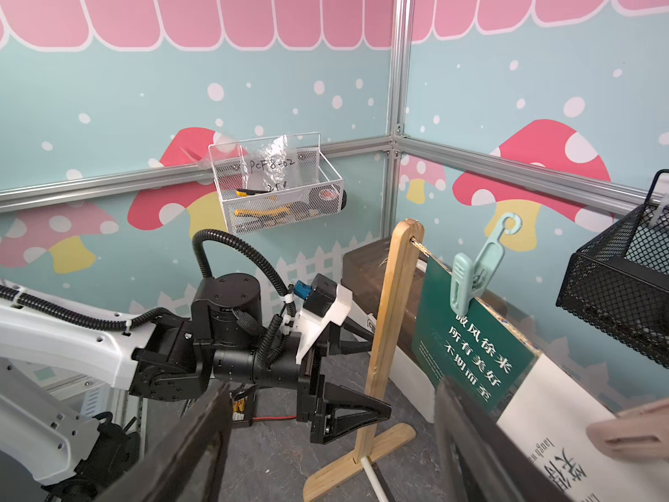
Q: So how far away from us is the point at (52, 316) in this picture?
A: 10.8 inches
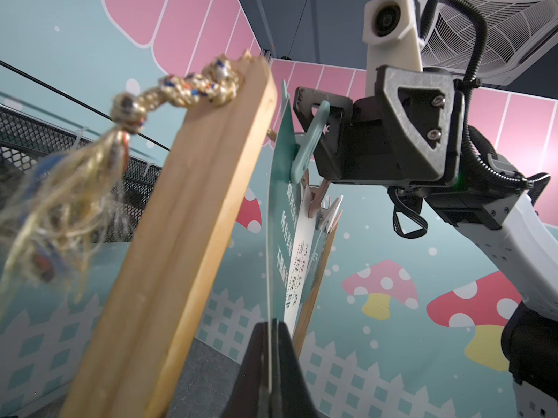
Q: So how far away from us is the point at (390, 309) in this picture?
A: 26.3 inches
